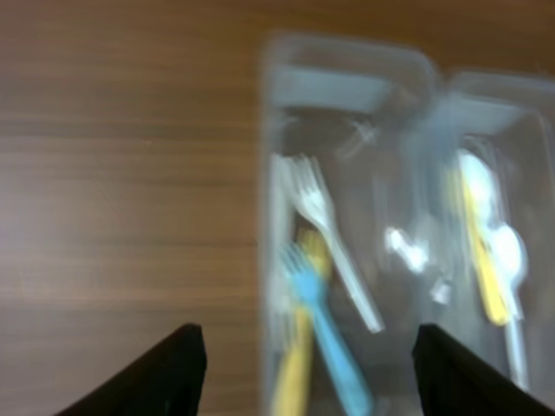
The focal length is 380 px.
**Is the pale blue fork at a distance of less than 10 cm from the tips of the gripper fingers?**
No.

